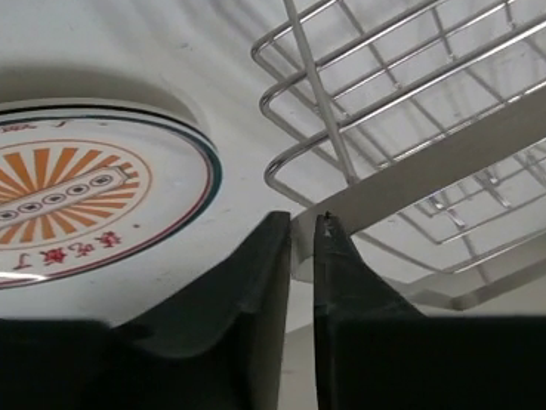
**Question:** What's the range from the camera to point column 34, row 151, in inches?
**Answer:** 10.5 inches

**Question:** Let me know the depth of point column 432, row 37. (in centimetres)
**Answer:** 30.4 centimetres

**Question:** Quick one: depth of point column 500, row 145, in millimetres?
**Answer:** 154 millimetres

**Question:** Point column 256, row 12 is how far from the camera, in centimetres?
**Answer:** 24.3 centimetres

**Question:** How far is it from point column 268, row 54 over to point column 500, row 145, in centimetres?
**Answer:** 14.4 centimetres

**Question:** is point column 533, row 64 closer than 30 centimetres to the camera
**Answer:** nope

